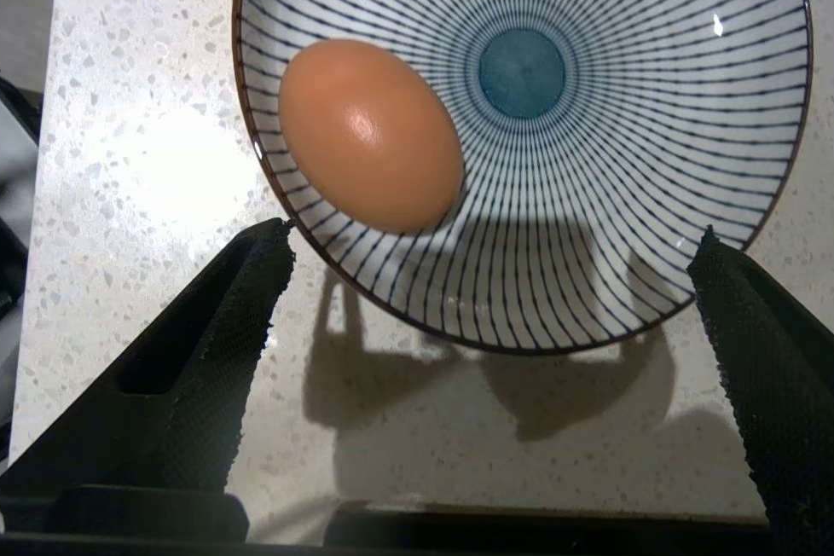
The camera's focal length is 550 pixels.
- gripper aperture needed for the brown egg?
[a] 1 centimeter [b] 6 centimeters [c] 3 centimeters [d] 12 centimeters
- [b] 6 centimeters
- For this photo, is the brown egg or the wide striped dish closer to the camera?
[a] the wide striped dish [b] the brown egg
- [b] the brown egg
